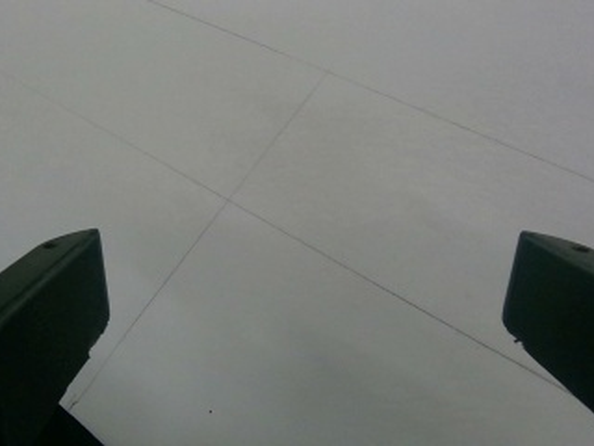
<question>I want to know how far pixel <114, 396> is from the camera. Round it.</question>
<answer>0.16 m.</answer>
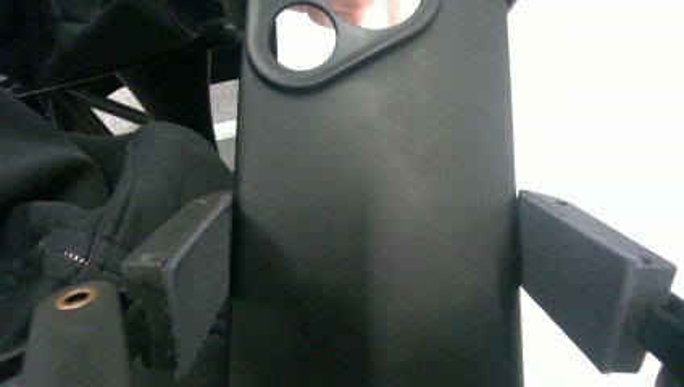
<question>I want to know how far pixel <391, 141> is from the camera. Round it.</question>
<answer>0.08 m.</answer>
